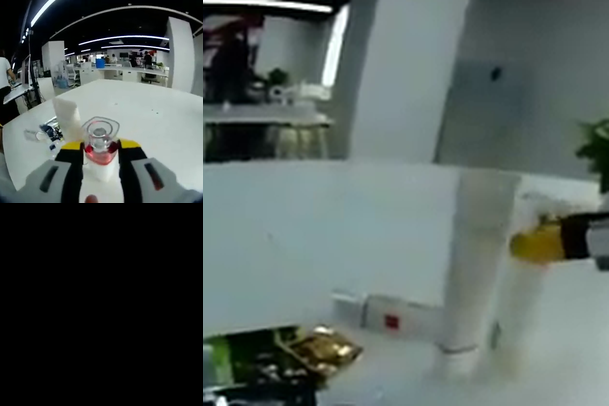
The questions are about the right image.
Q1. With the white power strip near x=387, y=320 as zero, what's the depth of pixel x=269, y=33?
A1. 4.738 m.

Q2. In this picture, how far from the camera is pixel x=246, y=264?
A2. 0.510 m.

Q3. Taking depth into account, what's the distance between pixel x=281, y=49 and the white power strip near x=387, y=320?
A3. 5.667 m.

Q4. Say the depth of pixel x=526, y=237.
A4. 0.310 m.

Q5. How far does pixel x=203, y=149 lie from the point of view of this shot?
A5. 2.208 m.

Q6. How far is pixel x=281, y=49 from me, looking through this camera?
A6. 5.267 m.

